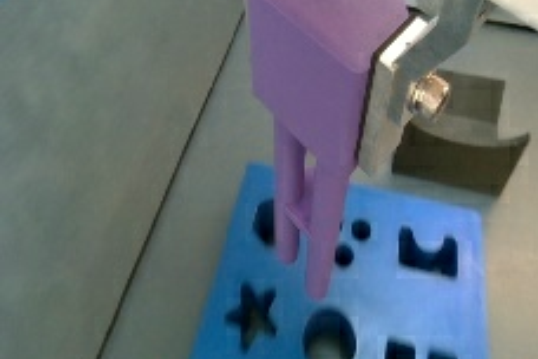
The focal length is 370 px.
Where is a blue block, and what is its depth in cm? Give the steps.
Pixel: (404, 308)
Endpoints: (204, 316), (484, 316)
Apparent size = 484 - 204 = 280 px
Real size ~ 23.0 cm
Depth = focal length * real size / apparent size = 370 * 23.0 / 280 = 30.4 cm
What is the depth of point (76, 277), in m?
0.337
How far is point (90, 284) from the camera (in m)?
0.346
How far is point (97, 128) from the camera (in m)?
0.370
